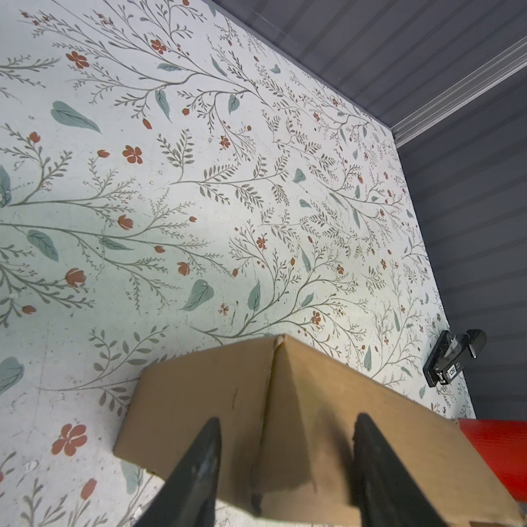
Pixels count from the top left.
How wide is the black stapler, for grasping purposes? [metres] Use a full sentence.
A grasp on the black stapler requires a jaw opening of about 0.070 m.
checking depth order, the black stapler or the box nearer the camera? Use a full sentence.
In the comparison between the black stapler and the box, the closer to the camera is the box.
